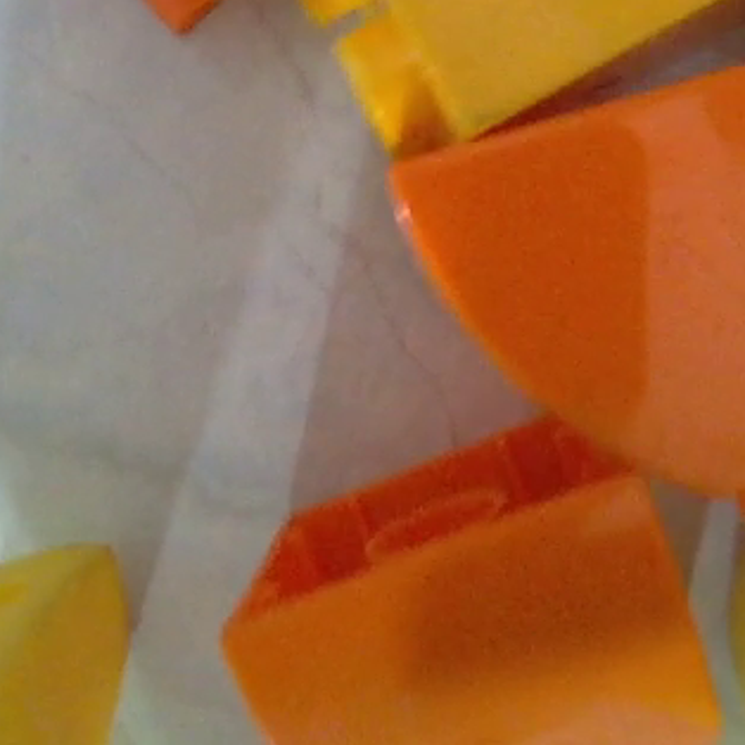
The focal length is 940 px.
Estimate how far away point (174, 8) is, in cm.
9.5
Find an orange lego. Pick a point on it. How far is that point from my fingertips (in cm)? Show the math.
Where the fingertips would meet: pixel (426, 591), depth ~ 9.3 cm
Orange lego: pixel (466, 629), depth ~ 6.7 cm
Forward = object depth - fingertip depth = 6.7 - 9.3 = -2.6 cm
Right of the fingertips ~ 0.2 cm
Down from the fingertips ~ -0.7 cm
Distance = sqrt(forward**2 + right**2 + down**2) = sqrt((-2.6)**2 + 0.2**2 + (-0.7)**2) = 2.7 cm
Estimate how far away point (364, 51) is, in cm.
6.7
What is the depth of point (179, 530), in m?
0.095
